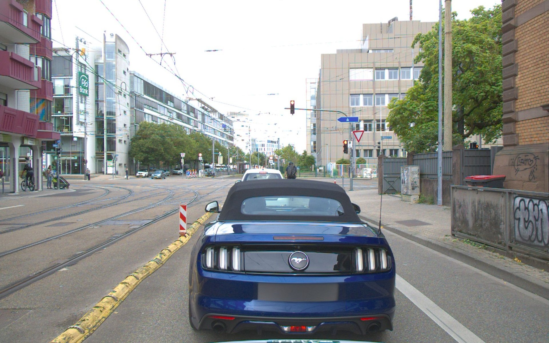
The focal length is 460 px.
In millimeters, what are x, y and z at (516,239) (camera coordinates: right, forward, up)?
(3823, 7443, -1093)

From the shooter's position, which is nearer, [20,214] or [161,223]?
[161,223]

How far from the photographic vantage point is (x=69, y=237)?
1038 cm

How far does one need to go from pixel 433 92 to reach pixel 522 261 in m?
21.9

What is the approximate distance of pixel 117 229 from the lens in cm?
1164

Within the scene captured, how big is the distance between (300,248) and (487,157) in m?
12.9

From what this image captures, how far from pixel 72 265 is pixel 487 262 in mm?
6557

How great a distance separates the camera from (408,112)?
27.8m

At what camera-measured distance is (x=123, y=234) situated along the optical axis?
10677mm

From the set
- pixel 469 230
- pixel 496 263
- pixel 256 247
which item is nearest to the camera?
pixel 256 247

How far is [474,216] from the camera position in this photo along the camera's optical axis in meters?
8.78

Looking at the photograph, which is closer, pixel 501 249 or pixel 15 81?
pixel 501 249

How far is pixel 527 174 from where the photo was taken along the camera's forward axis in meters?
11.3

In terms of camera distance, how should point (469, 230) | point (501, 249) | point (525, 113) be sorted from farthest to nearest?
point (525, 113)
point (469, 230)
point (501, 249)

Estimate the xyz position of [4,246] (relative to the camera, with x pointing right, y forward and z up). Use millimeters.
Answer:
(-5443, 9139, -1472)

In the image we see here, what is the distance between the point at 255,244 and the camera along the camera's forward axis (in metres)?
3.51

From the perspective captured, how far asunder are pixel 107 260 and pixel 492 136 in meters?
13.7

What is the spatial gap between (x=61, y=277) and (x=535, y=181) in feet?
33.7

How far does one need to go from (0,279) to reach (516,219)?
773cm

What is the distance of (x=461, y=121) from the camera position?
30.0 meters

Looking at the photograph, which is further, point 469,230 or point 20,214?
point 20,214

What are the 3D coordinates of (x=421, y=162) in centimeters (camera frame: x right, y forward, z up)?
(567, 1835, 24)

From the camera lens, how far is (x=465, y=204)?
9.11 meters
